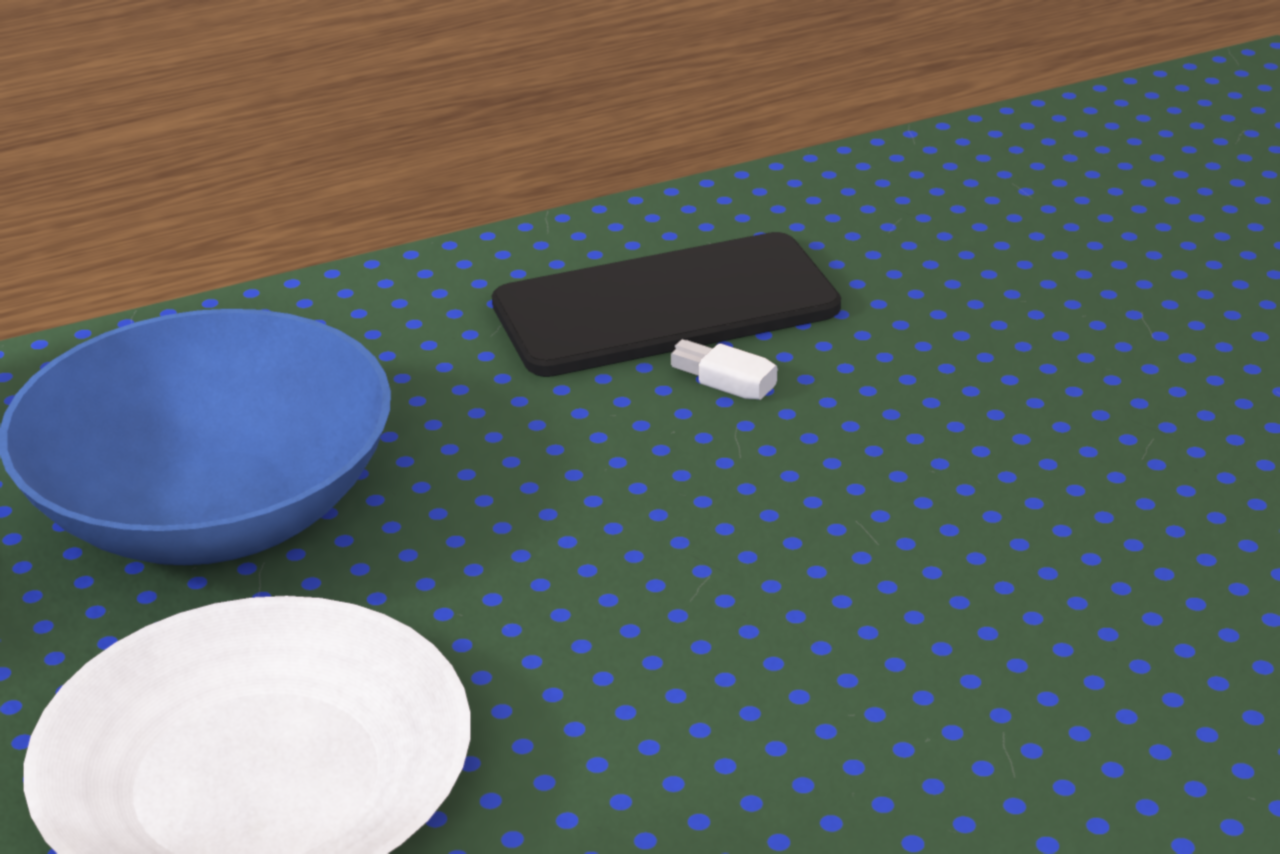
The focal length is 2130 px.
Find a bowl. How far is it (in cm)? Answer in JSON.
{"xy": [197, 433], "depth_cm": 84.4}
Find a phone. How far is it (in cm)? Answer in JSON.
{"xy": [663, 303], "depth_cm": 91.4}
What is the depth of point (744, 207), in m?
1.00
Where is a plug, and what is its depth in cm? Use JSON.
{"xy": [727, 369], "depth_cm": 86.5}
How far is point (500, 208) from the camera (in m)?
2.37
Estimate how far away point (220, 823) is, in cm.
67.3
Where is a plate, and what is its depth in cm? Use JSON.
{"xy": [250, 735], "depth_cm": 70.5}
